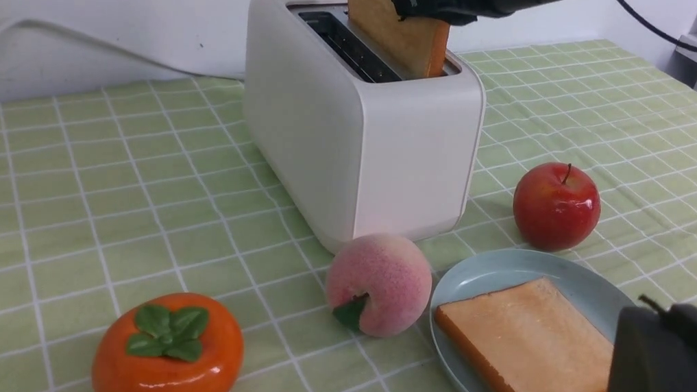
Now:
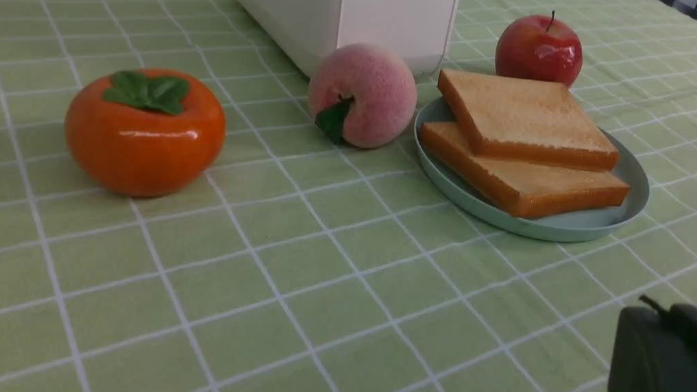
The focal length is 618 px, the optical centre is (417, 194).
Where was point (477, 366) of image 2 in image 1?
out of view
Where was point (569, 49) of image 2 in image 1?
[586, 202]
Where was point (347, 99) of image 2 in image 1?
[362, 296]
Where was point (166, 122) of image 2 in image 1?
[185, 370]
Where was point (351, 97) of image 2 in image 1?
[366, 294]
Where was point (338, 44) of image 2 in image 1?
[355, 232]
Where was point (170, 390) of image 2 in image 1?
out of view
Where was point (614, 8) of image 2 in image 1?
[638, 103]
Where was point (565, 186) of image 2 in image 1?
[579, 389]
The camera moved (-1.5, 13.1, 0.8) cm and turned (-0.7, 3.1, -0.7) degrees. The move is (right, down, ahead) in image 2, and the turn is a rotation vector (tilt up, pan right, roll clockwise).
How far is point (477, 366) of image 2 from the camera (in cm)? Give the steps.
Same point in image 1: out of view, so can't triangulate
Depth ≈ 30.9 cm
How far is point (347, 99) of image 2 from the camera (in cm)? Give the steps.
Same point in image 1: (362, 296)
Lens distortion: small
Corrected for the turn = (362, 296) rotated by (0.7, -3.1, 0.7) degrees = (327, 288)
Shift in y = 288 − 99 = 189 px
Pixels from centre = 288 − 194 = 94 px
Depth = (focal length × move down − pixels from centre × move ahead) / shift = (618 × 13.1 − 94 × 0.8) / 189 = (8095.8 − 75.2) / 189 = 8020.6 / 189 = 42.4 cm
